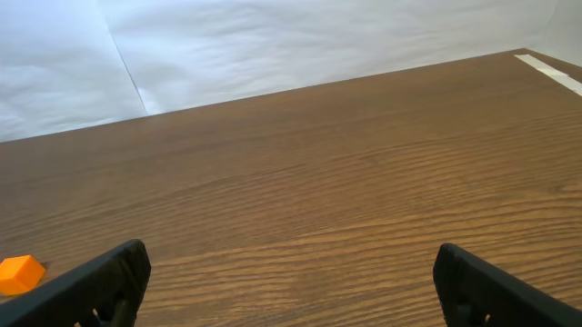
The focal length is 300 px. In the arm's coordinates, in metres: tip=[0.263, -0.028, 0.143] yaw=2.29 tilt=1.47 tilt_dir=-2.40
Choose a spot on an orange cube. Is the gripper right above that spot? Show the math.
Orange cube: pixel (19, 272)
Spot straight below the gripper: below the picture
Error right in the picture ≈ -0.289 m
Error up in the picture ≈ 0.110 m
Picture right, in the arm's axes = (cos(yaw), sin(yaw)) = (cos(2.29), sin(2.29)) = (-0.659, 0.752)
Picture up, in the arm's axes = (-sin(yaw), cos(yaw)) = (-0.752, -0.659)
Move = error right * picture right + error up * picture up = -0.289 * (-0.659, 0.752) + 0.110 * (-0.752, -0.659) = (0.108, -0.290) m
New position = tip + move = (0.263, -0.028) + (0.108, -0.290) = (0.371, -0.318) m
Distance to move = sqrt(0.108^2 + (-0.290)^2) = 0.309 m
Lined up (within 0.02 m)? 0.309 >= 0.02, so no
